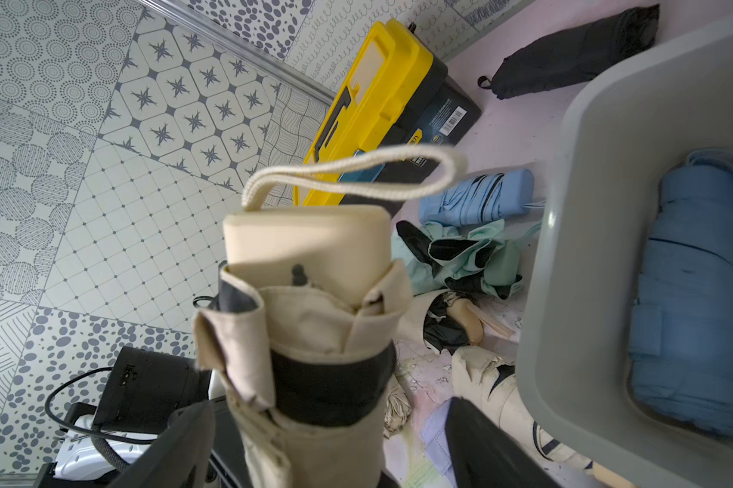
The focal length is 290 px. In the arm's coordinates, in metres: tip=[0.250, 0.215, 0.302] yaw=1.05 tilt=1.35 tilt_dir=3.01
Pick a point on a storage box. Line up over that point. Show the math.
Storage box: at (661, 106)
Going straight down, the gripper lands at: (328, 417)
Gap right in the image ≈ 0.123 m
Gap up in the image ≈ 0.172 m
Image right, in the arm's axes = (cos(yaw), sin(yaw)) = (cos(1.05), sin(1.05)) = (0.498, 0.867)
Image up, in the arm's axes = (-sin(yaw), cos(yaw)) = (-0.867, 0.498)
Move = gap right · image right + gap up · image up = 0.123 · (0.498, 0.867) + 0.172 · (-0.867, 0.498) = (-0.088, 0.192) m
New position = tip + move = (0.250, 0.215) + (-0.088, 0.192) = (0.162, 0.407) m
Distance to move = √((-0.088)² + 0.192²) = 0.211 m
Lined up already (within 0.02 m)? 0.211 ≥ 0.02, so no
